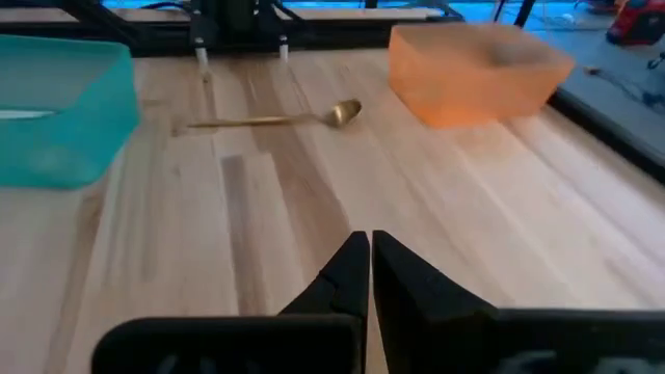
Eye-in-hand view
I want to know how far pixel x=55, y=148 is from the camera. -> 9 in.
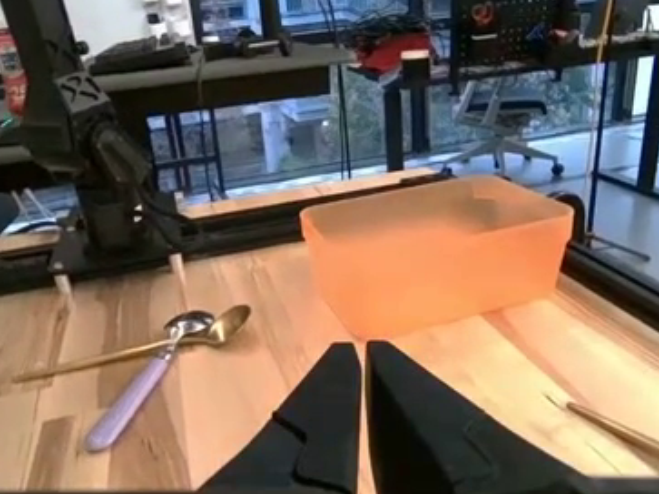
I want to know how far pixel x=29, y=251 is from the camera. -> 23 in.
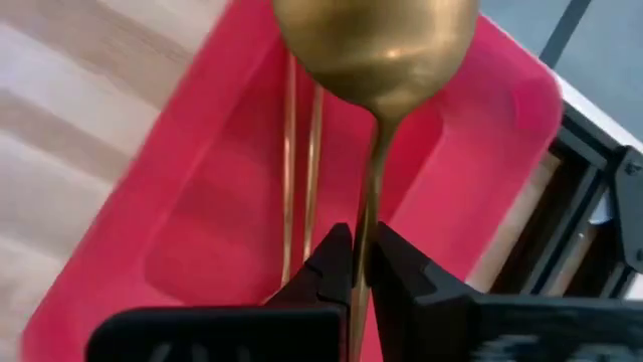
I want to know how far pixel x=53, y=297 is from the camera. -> 7 in.
